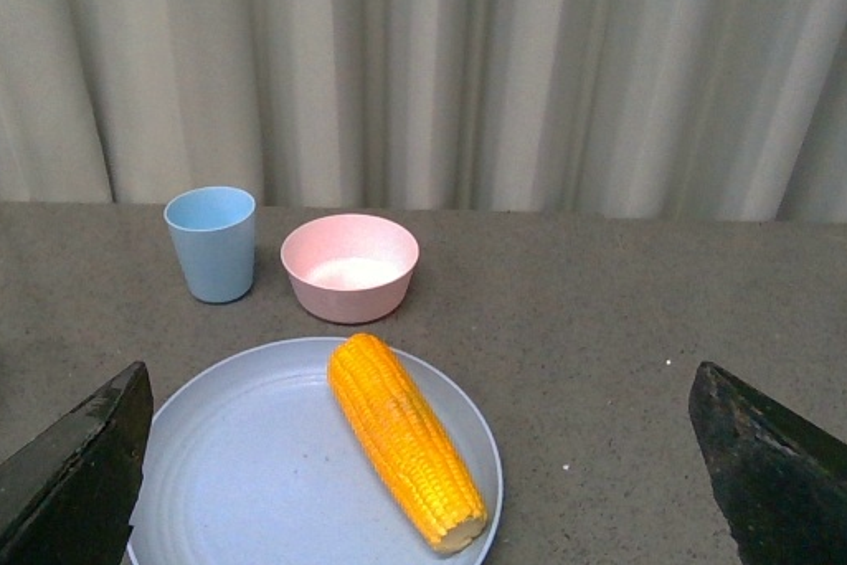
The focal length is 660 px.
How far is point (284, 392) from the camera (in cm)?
47.6
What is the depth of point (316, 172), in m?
0.730
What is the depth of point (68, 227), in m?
0.710
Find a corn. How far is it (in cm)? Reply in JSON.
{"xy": [413, 455], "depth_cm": 37.9}
